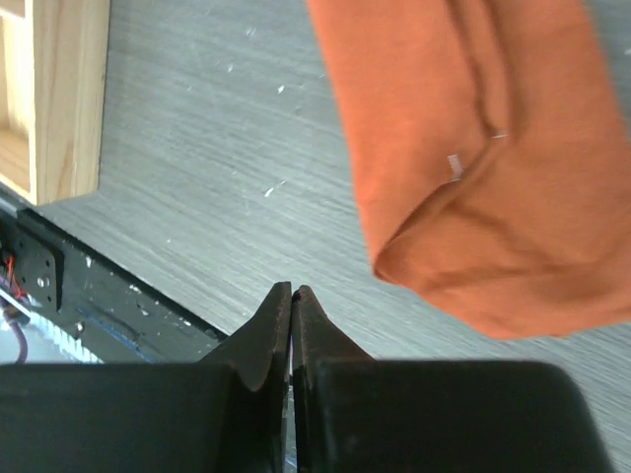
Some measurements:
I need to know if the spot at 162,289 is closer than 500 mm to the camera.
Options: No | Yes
Yes

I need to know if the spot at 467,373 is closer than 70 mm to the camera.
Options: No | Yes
Yes

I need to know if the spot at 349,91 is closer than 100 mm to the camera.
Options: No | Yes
No

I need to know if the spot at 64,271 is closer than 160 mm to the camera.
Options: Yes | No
No

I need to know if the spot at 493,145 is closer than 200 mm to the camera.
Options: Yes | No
Yes

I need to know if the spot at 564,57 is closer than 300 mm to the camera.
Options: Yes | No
Yes

